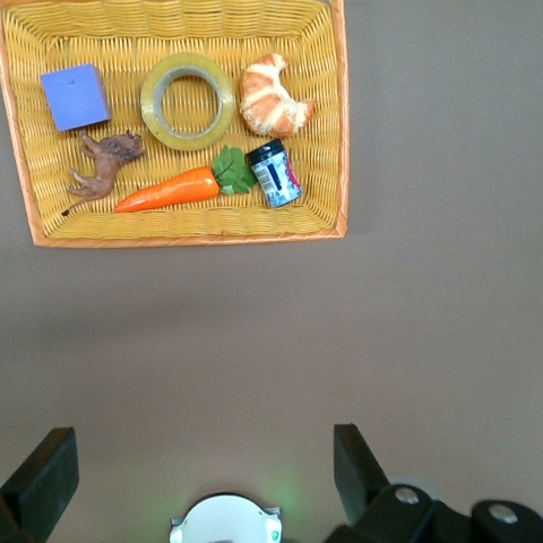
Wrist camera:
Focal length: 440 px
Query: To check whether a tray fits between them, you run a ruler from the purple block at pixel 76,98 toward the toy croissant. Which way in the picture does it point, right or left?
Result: Right
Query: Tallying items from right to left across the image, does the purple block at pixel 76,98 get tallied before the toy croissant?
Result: No
